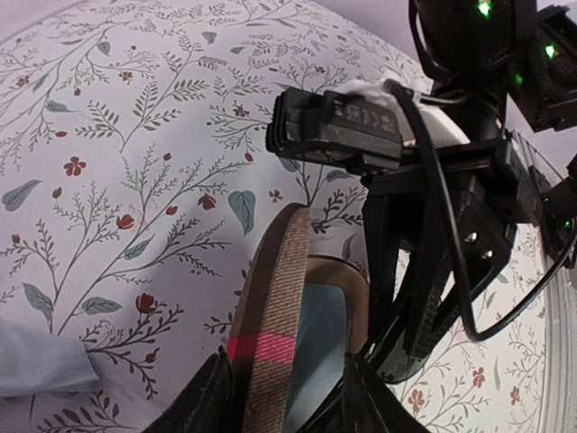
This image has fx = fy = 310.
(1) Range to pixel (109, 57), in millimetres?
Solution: 242 millimetres
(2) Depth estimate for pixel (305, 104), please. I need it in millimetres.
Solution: 111 millimetres
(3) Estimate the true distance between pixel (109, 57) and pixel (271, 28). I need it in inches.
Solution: 8.4 inches
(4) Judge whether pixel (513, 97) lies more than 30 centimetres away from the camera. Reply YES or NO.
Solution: NO
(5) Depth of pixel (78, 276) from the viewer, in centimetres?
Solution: 14.7 centimetres
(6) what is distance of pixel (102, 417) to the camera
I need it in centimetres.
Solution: 11.5 centimetres
